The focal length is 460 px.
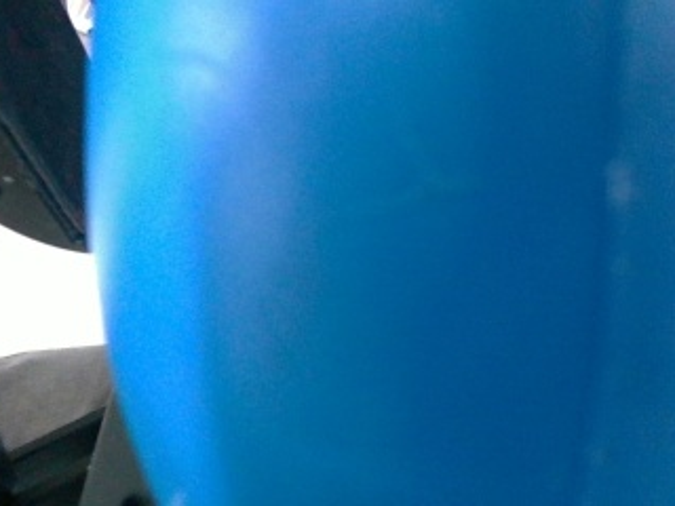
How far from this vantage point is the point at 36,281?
1106mm

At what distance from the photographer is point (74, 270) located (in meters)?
1.122

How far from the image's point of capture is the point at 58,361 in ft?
1.466

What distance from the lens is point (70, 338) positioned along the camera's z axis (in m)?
1.013

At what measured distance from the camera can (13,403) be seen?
0.407m

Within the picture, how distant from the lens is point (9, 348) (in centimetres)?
99.5

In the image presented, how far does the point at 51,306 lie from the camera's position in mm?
1064
